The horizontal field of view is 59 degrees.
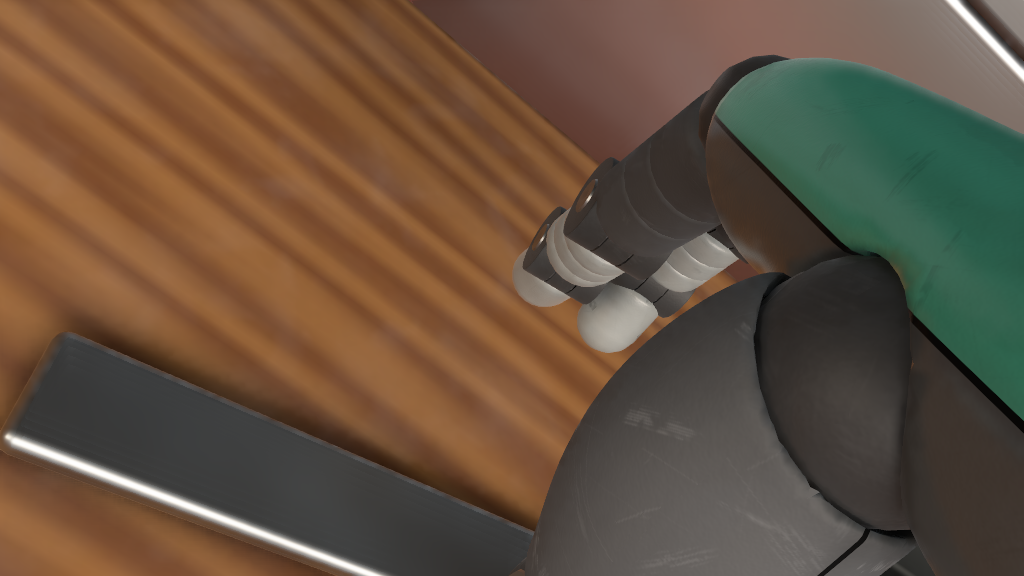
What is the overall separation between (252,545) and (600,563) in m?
0.165

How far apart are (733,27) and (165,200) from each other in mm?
480

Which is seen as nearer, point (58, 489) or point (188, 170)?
point (58, 489)

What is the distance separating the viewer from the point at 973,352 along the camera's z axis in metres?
0.080

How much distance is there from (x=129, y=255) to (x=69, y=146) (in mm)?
39

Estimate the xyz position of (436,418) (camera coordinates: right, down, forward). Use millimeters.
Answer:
(-25, 44, 303)

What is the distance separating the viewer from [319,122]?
33.5cm

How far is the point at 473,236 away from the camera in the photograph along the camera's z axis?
35.5 centimetres

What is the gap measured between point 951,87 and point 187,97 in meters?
0.534

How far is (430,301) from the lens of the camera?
0.326 metres

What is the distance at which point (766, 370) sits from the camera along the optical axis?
0.315 ft

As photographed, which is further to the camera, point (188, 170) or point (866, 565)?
point (188, 170)

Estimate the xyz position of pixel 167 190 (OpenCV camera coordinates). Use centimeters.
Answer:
(-10.8, -3.1, 28.3)

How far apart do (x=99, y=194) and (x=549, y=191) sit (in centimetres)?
19.1

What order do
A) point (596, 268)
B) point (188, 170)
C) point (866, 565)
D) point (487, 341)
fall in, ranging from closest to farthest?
point (866, 565)
point (596, 268)
point (188, 170)
point (487, 341)

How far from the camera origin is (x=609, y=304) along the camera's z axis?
255 millimetres

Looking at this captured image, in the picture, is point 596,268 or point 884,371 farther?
point 596,268

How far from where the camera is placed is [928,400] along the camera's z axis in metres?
0.083

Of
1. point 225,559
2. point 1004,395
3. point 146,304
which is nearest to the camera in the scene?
point 1004,395

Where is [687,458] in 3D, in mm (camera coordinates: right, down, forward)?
(19, 19, 98)

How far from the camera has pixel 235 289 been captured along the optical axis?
28.1cm

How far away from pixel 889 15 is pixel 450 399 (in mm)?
464

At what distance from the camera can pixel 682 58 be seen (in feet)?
2.210
